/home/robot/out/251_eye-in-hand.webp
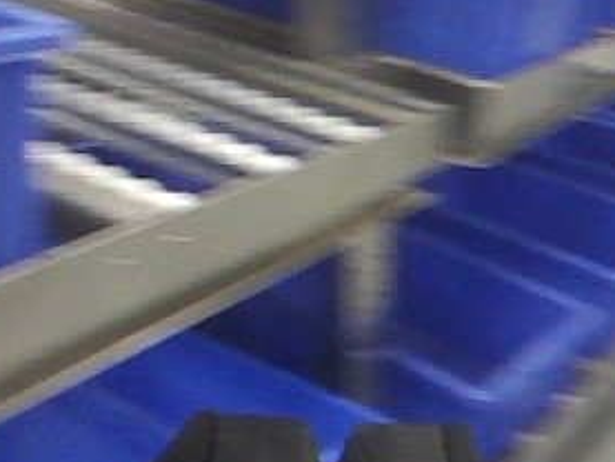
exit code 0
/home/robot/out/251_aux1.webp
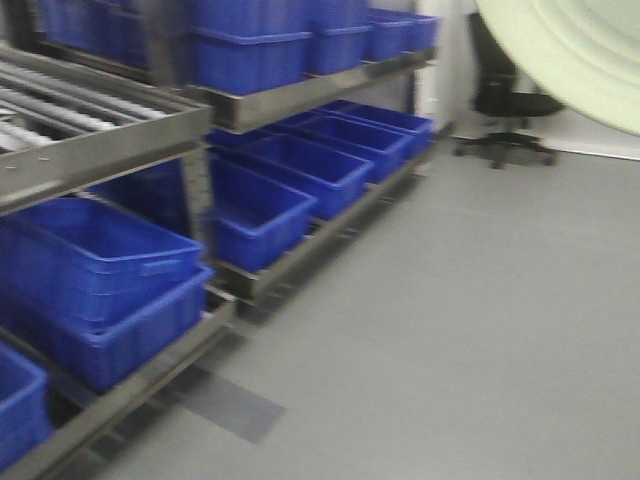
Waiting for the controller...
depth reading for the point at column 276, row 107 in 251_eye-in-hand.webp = 1.10 m
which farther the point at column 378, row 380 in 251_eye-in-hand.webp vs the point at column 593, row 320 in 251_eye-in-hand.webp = The point at column 593, row 320 in 251_eye-in-hand.webp
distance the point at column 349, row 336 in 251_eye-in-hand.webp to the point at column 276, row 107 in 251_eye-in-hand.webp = 0.33 m
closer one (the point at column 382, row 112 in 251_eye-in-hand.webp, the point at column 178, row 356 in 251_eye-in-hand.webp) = The point at column 382, row 112 in 251_eye-in-hand.webp
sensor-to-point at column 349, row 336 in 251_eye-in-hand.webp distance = 1.30 m
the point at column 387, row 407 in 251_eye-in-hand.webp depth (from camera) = 1.38 m
